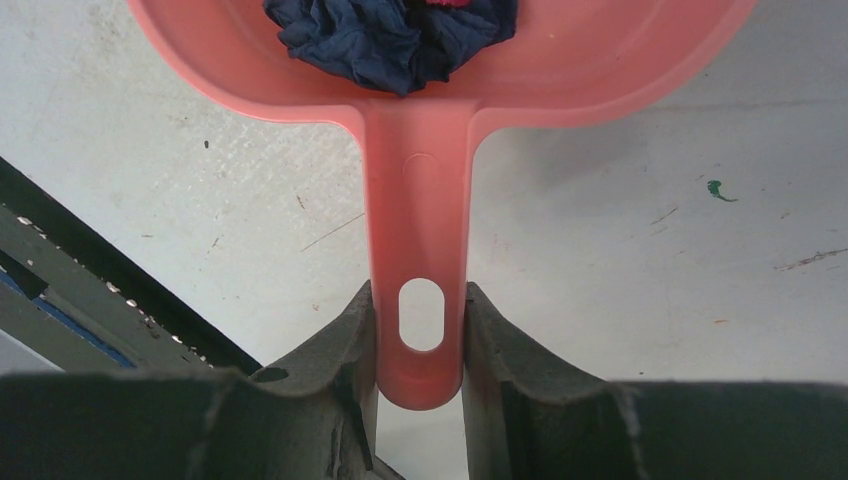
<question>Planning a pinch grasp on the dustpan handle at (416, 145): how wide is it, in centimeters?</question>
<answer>2.4</answer>
